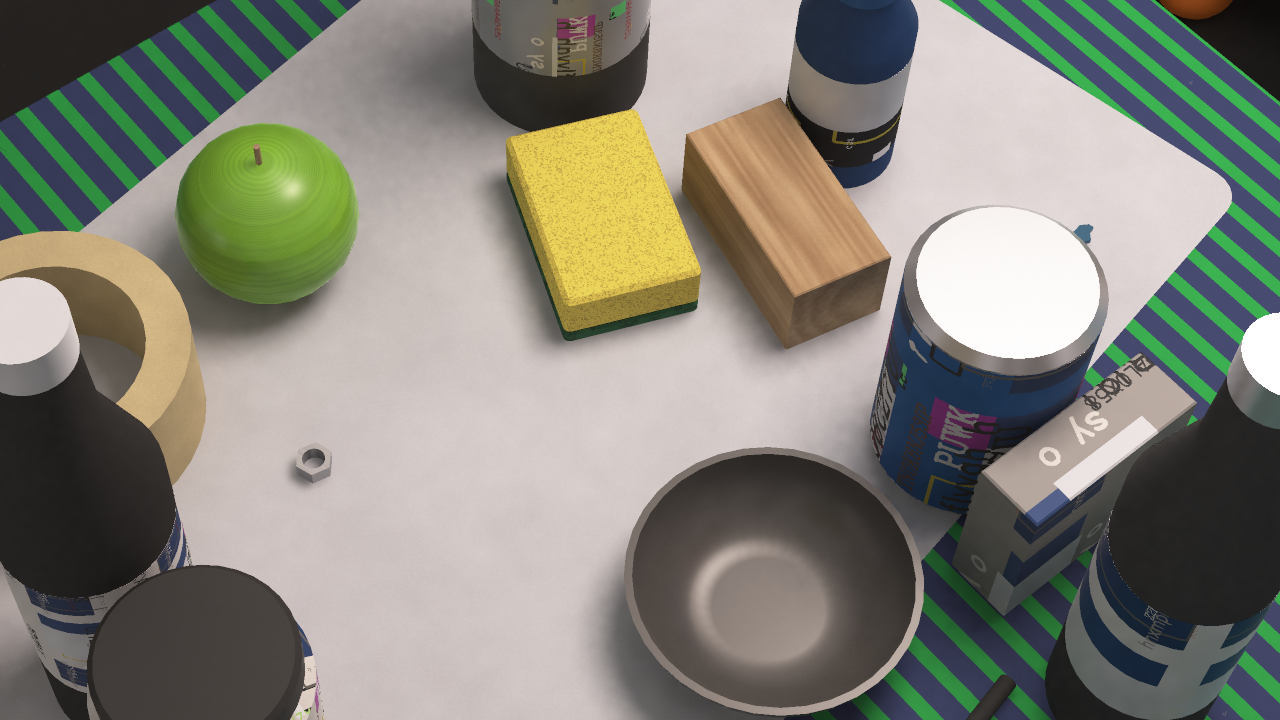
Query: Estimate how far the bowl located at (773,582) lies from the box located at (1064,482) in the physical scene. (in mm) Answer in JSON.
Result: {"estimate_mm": 120}
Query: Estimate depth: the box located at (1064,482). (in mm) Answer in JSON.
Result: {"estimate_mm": 835}
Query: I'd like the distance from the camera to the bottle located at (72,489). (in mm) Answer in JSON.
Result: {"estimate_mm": 712}
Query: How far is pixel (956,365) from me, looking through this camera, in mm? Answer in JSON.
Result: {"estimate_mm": 824}
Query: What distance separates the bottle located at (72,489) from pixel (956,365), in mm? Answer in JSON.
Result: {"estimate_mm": 309}
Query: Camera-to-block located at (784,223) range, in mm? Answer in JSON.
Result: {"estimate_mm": 933}
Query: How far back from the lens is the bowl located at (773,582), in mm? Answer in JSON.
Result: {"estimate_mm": 885}
